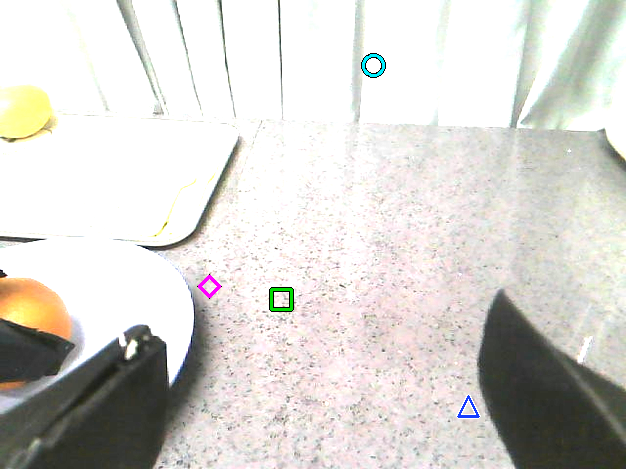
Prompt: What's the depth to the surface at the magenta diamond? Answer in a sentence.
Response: The surface at the magenta diamond is at a depth of 16.1 inches.

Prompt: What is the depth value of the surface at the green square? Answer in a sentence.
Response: The range from the camera to the surface at the green square is 15.6 inches.

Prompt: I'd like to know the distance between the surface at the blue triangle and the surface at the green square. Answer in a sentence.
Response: The distance from the surface at the blue triangle to the surface at the green square is 6.3 inches.

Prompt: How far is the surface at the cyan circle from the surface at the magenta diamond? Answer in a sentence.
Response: A straight line from the surface at the cyan circle to the surface at the magenta diamond would be 15.3 inches long.

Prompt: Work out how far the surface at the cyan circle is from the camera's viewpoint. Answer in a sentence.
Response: From the viewpoint of this photo, the surface at the cyan circle is 25.2 inches away.

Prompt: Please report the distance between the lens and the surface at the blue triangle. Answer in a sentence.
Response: The depth of the surface at the blue triangle is 12.5 inches.

